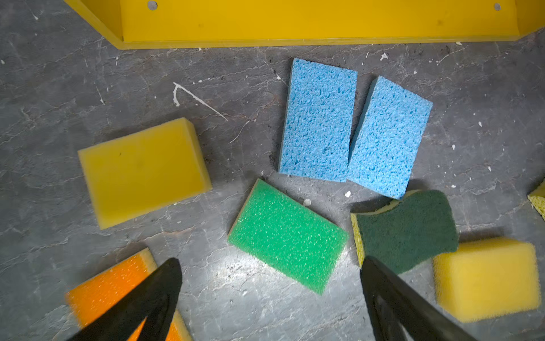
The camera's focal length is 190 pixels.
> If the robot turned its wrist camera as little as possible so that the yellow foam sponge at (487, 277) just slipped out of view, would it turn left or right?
left
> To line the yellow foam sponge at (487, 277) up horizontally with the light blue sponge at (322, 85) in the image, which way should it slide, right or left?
left
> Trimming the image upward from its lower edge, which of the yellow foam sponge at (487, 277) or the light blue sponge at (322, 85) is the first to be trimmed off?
the yellow foam sponge
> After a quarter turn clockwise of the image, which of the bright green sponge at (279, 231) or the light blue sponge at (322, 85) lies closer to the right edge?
the light blue sponge
